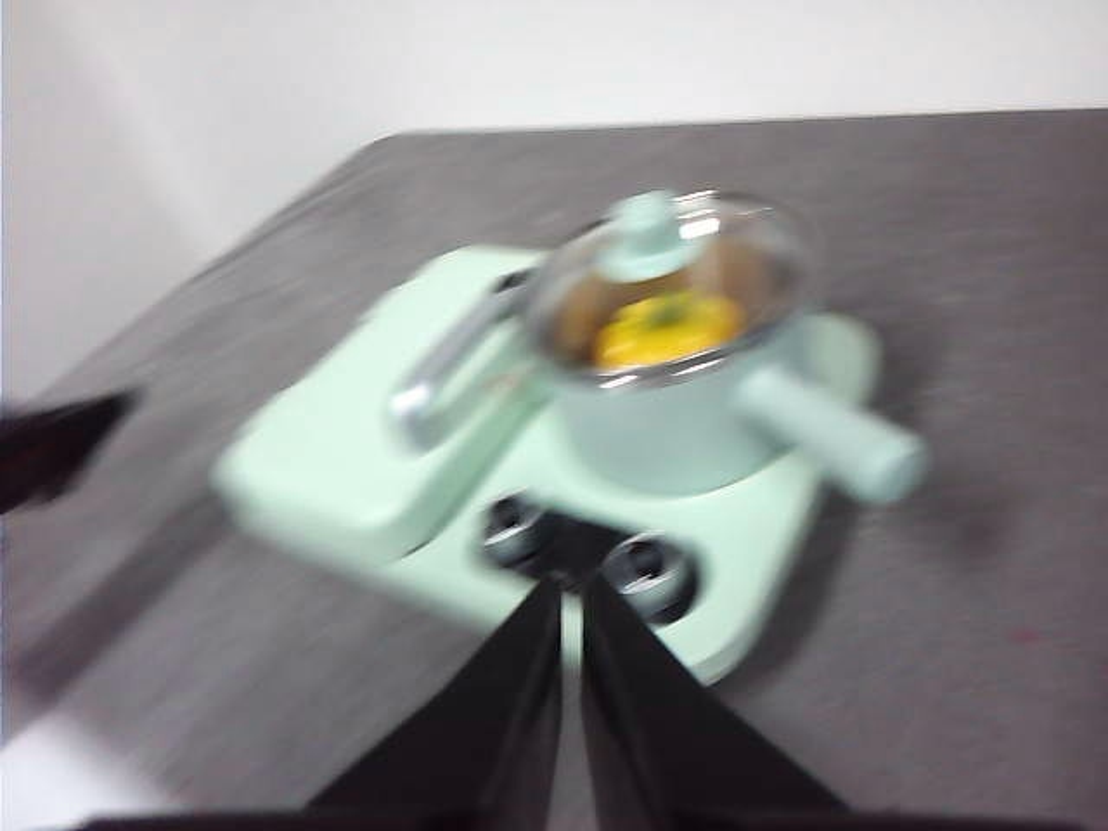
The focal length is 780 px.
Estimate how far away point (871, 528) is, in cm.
43.3
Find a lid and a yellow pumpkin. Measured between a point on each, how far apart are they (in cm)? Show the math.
Lid: pixel (625, 302), depth ≈ 46.8 cm
Yellow pumpkin: pixel (676, 324), depth ≈ 44.3 cm
Difference across the image ≈ 3.1 cm
Depth difference = 46.8 − 44.3 = 2.5 cm
Distance = √(difference across the image² + depth difference²) = √(3.1² + 2.5²) = 4.0 cm
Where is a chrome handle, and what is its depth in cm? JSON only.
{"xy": [412, 405], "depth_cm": 43.7}
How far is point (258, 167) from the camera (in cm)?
132.4
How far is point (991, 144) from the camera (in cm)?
66.3
